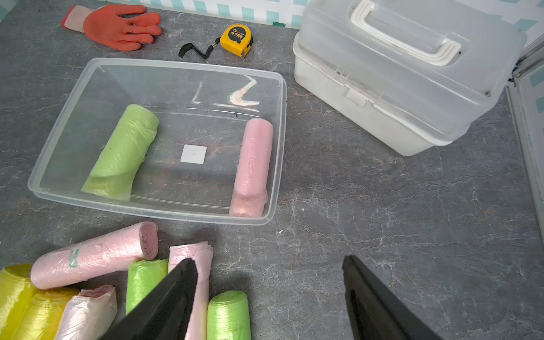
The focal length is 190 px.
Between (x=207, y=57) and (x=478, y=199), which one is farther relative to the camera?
(x=207, y=57)

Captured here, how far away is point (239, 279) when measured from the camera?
274mm

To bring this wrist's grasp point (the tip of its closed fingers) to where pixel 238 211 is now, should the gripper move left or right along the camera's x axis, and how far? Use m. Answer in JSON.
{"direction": "left", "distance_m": 0.040}

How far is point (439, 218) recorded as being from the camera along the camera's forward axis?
297 mm

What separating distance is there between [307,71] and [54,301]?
465 mm

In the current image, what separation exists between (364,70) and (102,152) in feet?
1.28

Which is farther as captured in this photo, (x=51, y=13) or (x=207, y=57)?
(x=51, y=13)

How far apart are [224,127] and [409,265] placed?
0.36 m

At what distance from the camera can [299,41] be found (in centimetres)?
30.7

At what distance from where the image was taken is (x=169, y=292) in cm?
7.6

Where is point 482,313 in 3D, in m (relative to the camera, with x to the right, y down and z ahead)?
(0.291, 0.188, 0.257)

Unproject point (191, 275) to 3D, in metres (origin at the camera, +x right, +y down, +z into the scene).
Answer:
(-0.038, 0.052, 0.096)

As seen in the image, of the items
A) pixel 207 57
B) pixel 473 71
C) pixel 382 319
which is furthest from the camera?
pixel 207 57

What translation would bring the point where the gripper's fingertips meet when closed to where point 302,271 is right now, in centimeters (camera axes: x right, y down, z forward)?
(5.0, 9.4, 18.1)

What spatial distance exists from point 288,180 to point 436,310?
0.857 feet

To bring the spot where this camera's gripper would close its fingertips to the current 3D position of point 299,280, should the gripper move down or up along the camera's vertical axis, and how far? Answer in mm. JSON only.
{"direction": "down", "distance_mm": 104}

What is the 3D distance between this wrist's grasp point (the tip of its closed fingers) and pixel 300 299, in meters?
0.22

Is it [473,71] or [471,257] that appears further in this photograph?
[471,257]

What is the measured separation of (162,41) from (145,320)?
20.01 inches

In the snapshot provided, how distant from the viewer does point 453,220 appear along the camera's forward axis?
29.5 centimetres

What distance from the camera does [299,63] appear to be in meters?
0.33

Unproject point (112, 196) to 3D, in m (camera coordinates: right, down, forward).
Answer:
(-0.221, 0.042, 0.270)

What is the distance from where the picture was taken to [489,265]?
275mm

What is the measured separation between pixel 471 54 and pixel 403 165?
15.7 centimetres

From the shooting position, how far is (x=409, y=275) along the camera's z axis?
27.3 cm

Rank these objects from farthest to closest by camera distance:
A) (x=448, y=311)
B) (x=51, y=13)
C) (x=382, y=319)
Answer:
(x=51, y=13), (x=448, y=311), (x=382, y=319)

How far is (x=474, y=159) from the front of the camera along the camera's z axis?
0.33 m
